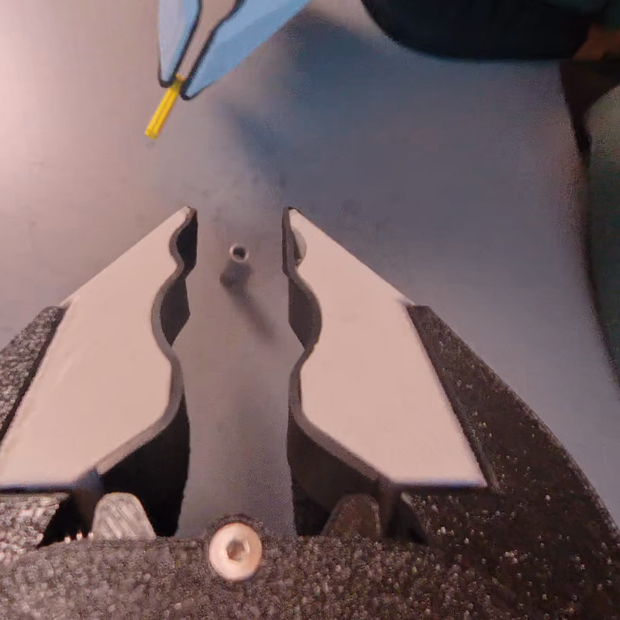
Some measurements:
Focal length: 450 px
1. I want to know how far the spot at pixel [545, 379] is from the camera.
1: 23.1 cm
2: 37.8 cm
3: 61.8 cm
1
2. Depth check: which is nearer the camera, the spot at pixel [592, 542] or the spot at pixel [580, 157]?
1: the spot at pixel [592, 542]
2: the spot at pixel [580, 157]
1
3. Need to know the nearer one: the spot at pixel [514, 30] or the spot at pixel [443, 425].
1: the spot at pixel [514, 30]
2: the spot at pixel [443, 425]
2
4. I need the depth offset of the spot at pixel [460, 238] relative to the spot at pixel [420, 394], please.
1: 34.6 cm
2: 16.3 cm
2
5. need distance the spot at pixel [514, 30] to the spot at pixel [592, 542]
1: 355.5 cm
2: 162.4 cm
3: 74.2 cm
4: 33.9 cm
4
6. How far off is the spot at pixel [443, 425] from the spot at pixel [580, 157]?
1: 30.2 cm
2: 59.0 cm
3: 7.9 cm
4: 15.5 cm
1
7. Can you measure the spot at pixel [545, 379] to the spot at pixel [460, 238]?
1: 14.6 cm
2: 28.1 cm
3: 7.6 cm
3
